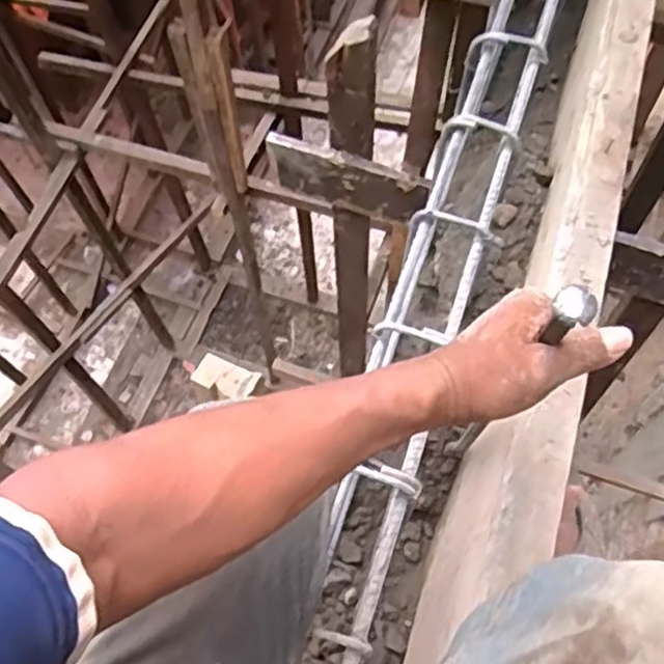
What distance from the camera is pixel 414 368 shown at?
427 mm

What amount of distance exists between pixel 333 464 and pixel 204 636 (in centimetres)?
17.4

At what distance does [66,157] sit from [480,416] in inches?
100.68

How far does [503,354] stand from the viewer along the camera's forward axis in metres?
0.41

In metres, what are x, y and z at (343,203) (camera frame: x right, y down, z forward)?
(0.023, -0.244, 1.347)

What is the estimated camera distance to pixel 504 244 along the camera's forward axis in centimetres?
83.2

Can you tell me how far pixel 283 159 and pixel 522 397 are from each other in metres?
0.96

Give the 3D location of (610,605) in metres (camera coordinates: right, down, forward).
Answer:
(0.186, 0.183, 0.472)

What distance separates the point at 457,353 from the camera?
0.43 metres

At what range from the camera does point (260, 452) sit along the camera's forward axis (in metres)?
0.36

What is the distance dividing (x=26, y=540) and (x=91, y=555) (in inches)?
1.61

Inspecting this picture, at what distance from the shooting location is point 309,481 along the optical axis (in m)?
0.38

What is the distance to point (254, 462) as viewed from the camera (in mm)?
359

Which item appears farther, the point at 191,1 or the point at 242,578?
the point at 191,1

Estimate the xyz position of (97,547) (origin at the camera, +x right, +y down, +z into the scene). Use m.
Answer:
(-0.104, 0.095, 0.313)

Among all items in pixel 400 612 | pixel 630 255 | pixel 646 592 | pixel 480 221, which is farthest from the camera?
pixel 630 255

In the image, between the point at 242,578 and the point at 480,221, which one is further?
the point at 480,221

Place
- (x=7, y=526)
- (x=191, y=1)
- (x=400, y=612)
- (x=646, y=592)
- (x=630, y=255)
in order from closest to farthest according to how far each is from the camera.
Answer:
(x=7, y=526)
(x=646, y=592)
(x=400, y=612)
(x=630, y=255)
(x=191, y=1)

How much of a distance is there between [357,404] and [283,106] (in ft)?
8.29

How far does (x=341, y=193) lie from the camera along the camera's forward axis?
131.7 cm

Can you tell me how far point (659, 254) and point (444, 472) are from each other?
54.8 cm

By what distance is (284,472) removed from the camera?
37.1cm

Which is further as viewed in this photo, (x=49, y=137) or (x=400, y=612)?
(x=49, y=137)
